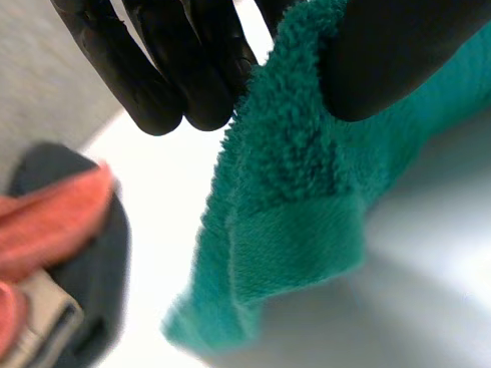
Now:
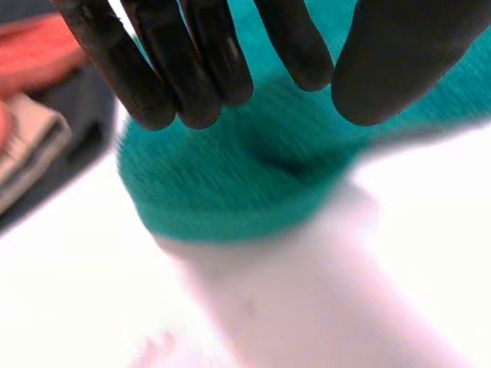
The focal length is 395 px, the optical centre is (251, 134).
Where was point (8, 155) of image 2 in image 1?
[19, 350]
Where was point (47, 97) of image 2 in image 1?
[64, 272]
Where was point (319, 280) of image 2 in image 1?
out of view
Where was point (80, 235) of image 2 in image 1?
out of view
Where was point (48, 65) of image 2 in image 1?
[65, 239]
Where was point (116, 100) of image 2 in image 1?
[127, 275]
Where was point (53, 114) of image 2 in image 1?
[64, 299]
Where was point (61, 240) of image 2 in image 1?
out of view
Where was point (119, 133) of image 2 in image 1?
[128, 317]
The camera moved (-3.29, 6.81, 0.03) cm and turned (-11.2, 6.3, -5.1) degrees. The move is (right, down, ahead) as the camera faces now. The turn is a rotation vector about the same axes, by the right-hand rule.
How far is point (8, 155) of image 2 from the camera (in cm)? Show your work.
In image 1: (19, 350)
Lens distortion: small
With the camera's turn undone = (19, 350) rotated by (11.2, -6.3, 5.1) degrees = (-37, 248)
Disparity in y = 248 - 155 = 93 px
Pixels from centre = 248 - 134 = 114 px
Depth = (focal length · move down - pixels from centre · move ahead) / disparity = (395 · 6.81 - 114 · 0.03) / 93 = (2689.95 - 3.42) / 93 = 2686.53 / 93 = 28.9 cm
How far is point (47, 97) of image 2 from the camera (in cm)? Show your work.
In image 1: (64, 272)
Lens distortion: small
With the camera's turn undone = (64, 272) rotated by (11.2, -6.3, 5.1) degrees = (9, 177)
Disparity in y = 177 - 97 = 80 px
Pixels from centre = 177 - 134 = 43 px
Depth = (focal length · move down - pixels from centre · move ahead) / disparity = (395 · 6.81 - 43 · 0.03) / 80 = (2689.95 - 1.29) / 80 = 2688.66 / 80 = 33.6 cm
